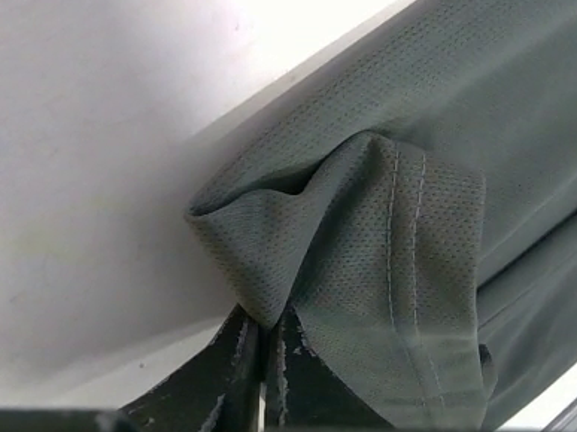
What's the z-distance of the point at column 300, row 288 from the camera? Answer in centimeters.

14.8

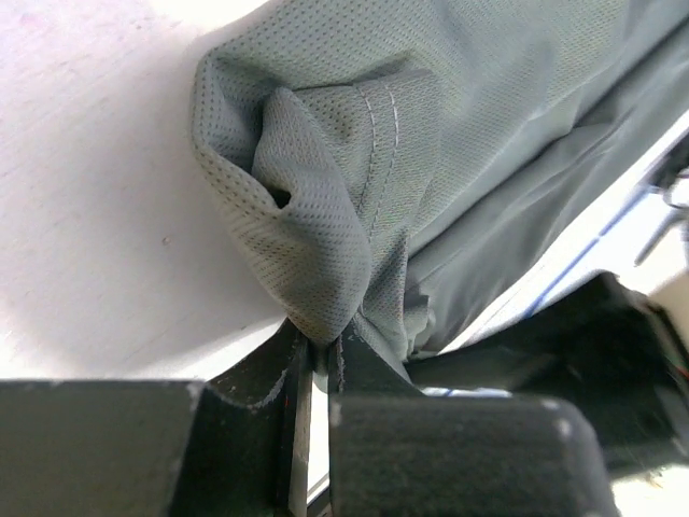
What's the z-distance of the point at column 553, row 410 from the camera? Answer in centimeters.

3.3

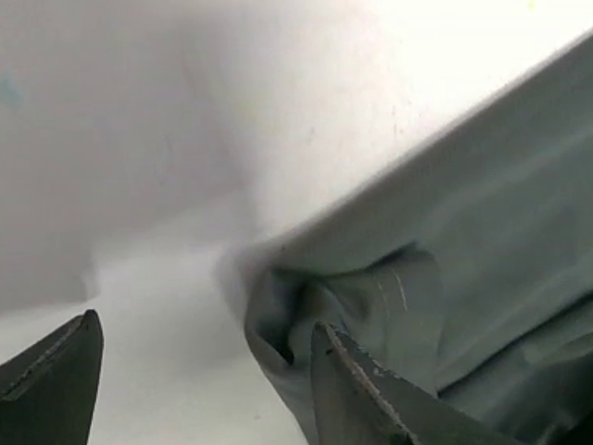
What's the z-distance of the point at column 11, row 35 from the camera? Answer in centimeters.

11.6

